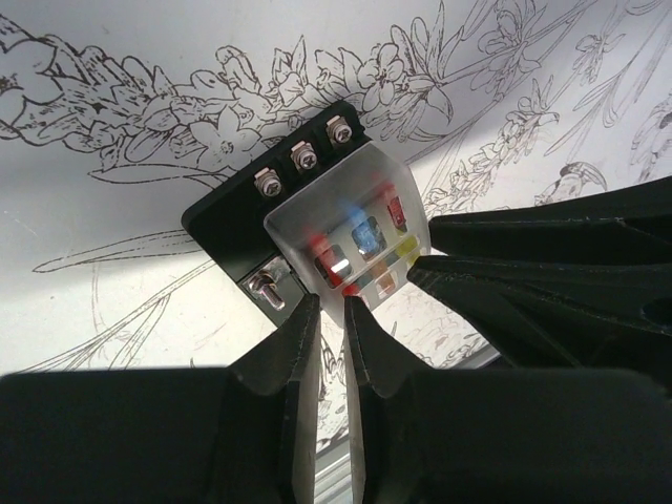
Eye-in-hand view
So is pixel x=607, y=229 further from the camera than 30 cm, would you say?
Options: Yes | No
No
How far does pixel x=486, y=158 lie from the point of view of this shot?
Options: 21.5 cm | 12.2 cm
21.5 cm
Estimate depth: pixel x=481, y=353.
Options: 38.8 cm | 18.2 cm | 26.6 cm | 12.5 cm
38.8 cm
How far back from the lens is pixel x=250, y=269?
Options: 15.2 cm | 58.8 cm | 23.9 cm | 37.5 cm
15.2 cm
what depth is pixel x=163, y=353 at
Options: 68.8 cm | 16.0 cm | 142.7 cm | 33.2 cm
16.0 cm
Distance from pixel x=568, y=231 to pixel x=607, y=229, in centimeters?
1.1 cm
